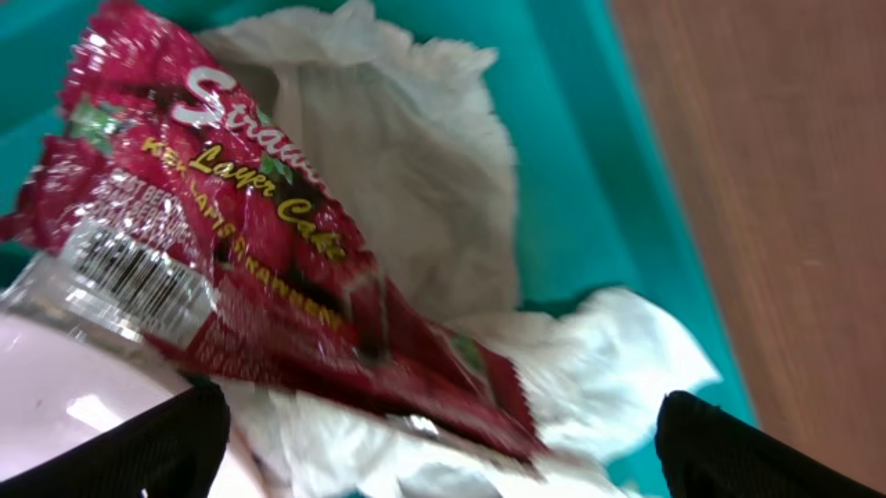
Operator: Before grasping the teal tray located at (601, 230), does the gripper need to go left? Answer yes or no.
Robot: no
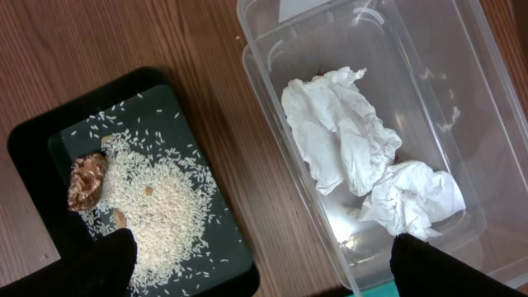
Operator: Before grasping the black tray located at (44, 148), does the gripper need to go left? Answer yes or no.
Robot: yes
